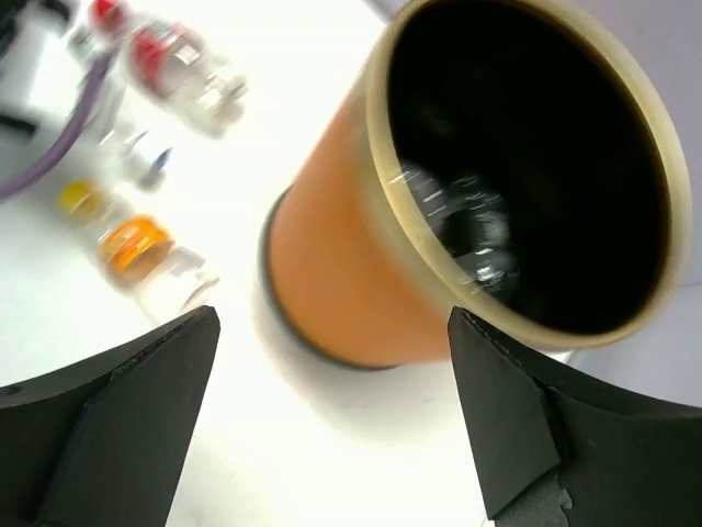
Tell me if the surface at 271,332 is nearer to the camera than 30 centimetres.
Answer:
no
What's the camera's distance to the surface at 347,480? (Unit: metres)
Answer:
0.415 metres
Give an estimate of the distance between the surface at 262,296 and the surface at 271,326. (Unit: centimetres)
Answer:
3.1 centimetres
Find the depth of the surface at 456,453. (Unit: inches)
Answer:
18.3 inches
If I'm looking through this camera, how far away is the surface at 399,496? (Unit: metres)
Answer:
0.431 metres
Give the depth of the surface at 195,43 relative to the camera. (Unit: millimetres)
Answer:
408 millimetres
